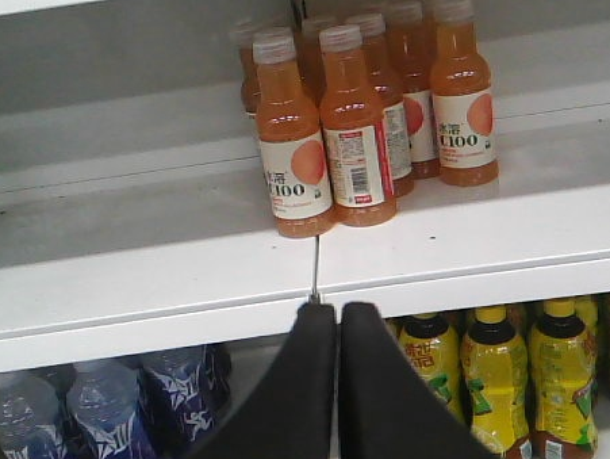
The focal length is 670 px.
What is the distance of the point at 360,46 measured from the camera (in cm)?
61.9

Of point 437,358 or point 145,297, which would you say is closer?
point 145,297

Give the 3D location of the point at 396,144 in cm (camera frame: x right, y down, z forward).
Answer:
(9.7, -9.0, 70.0)

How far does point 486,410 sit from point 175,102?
0.53 m

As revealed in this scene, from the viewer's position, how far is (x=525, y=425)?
2.361 feet

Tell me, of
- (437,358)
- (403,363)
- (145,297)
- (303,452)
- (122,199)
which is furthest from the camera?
(122,199)

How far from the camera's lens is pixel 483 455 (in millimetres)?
73

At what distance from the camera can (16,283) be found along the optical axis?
69.6cm

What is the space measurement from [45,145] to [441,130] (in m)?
0.52

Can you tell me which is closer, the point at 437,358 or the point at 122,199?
the point at 437,358

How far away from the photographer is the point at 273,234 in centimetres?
69.5

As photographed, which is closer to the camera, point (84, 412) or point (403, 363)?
point (403, 363)

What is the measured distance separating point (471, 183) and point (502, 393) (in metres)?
0.22

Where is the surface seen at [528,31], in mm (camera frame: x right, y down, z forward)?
(278, -246, 811)

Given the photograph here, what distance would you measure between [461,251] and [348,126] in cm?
15.8

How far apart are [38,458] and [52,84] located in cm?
44.5

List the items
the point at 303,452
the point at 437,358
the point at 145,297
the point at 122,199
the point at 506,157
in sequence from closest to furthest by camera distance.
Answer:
the point at 303,452
the point at 145,297
the point at 437,358
the point at 506,157
the point at 122,199

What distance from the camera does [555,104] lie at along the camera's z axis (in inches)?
33.10

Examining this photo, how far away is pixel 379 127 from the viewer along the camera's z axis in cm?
64.3

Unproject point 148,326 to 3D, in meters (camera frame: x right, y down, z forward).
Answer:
(-0.135, 0.084, 0.594)

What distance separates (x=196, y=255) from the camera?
68.5 centimetres

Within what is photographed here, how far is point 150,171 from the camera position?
2.954ft

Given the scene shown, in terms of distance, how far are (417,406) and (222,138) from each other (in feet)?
2.69
